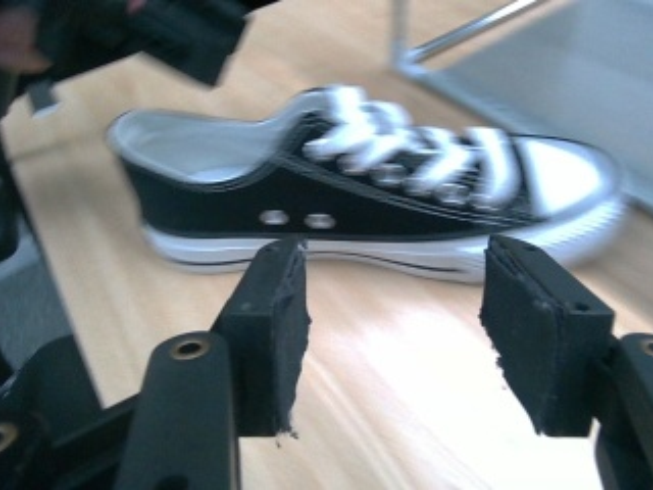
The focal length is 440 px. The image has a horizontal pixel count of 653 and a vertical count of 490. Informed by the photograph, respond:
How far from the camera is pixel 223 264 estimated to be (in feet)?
0.806

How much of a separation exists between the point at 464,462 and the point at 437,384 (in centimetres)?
3.3

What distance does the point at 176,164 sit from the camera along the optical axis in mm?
236

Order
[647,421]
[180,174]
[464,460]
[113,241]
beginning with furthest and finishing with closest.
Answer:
1. [113,241]
2. [180,174]
3. [464,460]
4. [647,421]

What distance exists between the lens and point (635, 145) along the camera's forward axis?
0.271 meters

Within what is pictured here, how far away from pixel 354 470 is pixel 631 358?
142 mm

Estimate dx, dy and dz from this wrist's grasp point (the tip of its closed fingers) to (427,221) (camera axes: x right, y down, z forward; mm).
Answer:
(31, -20, 95)

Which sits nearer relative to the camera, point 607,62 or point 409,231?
point 409,231

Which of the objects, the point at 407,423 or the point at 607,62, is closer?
the point at 407,423

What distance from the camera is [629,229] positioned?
233 millimetres

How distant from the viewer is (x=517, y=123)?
298 millimetres

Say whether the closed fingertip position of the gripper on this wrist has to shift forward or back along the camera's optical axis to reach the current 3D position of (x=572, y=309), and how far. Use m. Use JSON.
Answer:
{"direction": "back", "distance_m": 0.042}

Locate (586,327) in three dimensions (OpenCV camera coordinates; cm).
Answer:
(4.2, 1.3, 6.9)

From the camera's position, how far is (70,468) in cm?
6.3

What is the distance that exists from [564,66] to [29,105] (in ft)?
1.450

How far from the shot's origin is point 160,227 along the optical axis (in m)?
0.239

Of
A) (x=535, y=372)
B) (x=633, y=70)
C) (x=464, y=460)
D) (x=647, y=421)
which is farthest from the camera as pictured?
(x=633, y=70)

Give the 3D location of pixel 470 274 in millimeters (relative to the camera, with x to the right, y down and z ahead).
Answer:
(73, 15, 218)

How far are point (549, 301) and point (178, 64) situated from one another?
189 mm

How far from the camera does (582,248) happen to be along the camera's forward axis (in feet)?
0.648

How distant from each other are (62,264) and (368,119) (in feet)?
0.659

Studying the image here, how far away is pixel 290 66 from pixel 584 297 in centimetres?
35.7

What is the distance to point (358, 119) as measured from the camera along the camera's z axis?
198mm

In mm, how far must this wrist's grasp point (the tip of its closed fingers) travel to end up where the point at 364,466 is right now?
107

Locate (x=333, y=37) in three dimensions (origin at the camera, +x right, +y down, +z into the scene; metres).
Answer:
(0.007, -0.190, 0.405)

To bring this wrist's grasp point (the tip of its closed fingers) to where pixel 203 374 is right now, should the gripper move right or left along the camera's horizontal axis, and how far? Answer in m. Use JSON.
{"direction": "left", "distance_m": 0.035}
